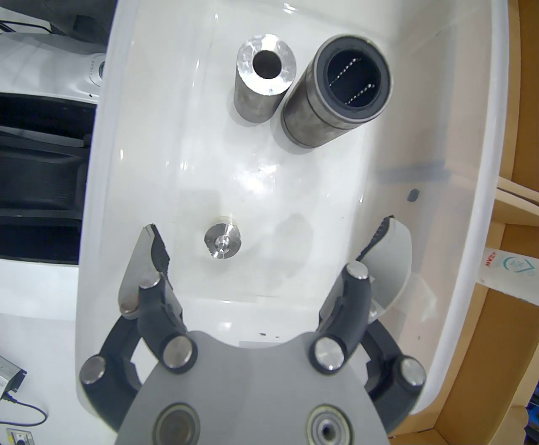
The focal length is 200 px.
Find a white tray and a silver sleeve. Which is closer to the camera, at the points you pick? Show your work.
White tray: pixel (480, 169), depth ≈ 10.3 cm
Silver sleeve: pixel (264, 75), depth ≈ 13.4 cm
Compare the depths: 10.3 < 13.4
Closer: white tray
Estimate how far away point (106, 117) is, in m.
0.073
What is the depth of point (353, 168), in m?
0.194
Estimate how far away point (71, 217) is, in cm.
44.6
